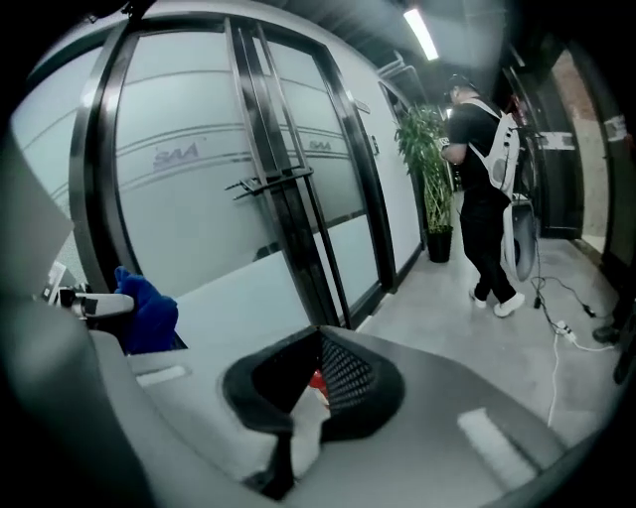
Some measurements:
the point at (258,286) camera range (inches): 26
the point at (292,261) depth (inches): 29
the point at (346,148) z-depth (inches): 40
